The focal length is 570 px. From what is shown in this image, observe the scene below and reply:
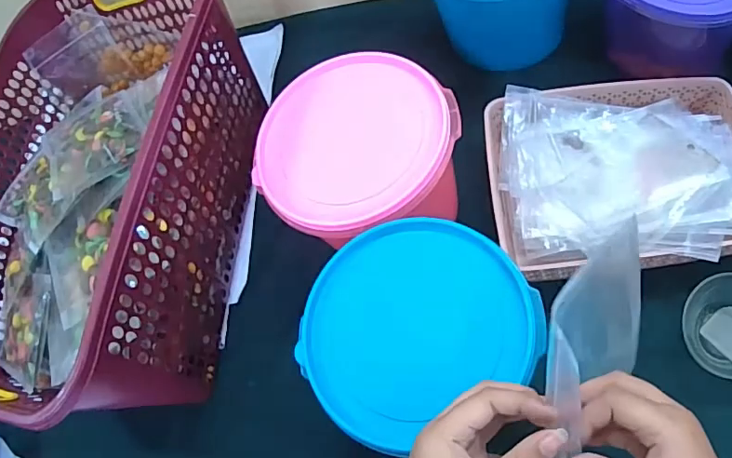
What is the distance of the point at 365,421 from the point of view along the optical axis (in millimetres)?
470

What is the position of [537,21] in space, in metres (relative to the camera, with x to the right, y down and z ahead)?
(0.214, -0.284, 0.709)

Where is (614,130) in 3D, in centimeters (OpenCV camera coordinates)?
(30.3, -12.9, 65.8)

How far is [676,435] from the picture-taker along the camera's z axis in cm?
26.3

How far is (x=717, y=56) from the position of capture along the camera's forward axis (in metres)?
0.629

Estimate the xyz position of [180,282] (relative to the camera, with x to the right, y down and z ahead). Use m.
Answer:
(-0.215, 0.054, 0.631)

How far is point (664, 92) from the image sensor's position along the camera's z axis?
0.648 m

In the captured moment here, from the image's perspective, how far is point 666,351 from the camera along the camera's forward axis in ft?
2.164

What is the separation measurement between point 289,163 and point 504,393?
1.184 feet

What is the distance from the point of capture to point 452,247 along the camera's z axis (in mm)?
500

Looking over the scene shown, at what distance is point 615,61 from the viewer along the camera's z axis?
0.704 metres

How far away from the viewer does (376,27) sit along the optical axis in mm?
1030

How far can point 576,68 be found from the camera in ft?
2.804

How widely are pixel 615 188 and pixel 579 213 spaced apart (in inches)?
2.26
